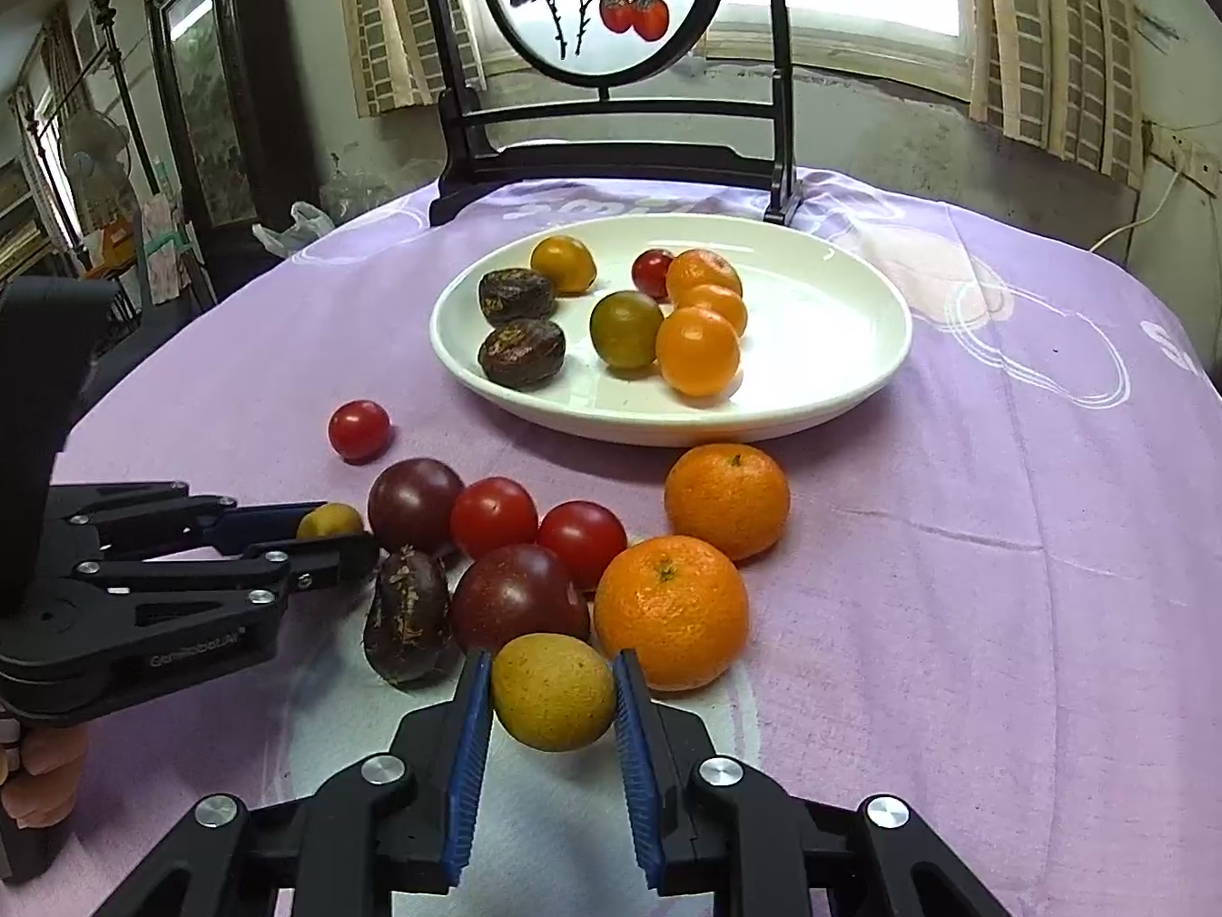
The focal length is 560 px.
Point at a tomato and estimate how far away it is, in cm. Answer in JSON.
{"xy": [492, 514], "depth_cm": 17.7}
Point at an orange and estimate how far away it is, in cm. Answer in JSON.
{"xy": [668, 600], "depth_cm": 14.5}
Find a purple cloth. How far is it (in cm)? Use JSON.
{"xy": [1011, 608], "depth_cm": 15.4}
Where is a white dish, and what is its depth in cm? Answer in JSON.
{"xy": [830, 330], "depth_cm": 26.8}
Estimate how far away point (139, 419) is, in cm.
33.4
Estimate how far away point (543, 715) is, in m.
0.105
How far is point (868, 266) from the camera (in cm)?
26.7
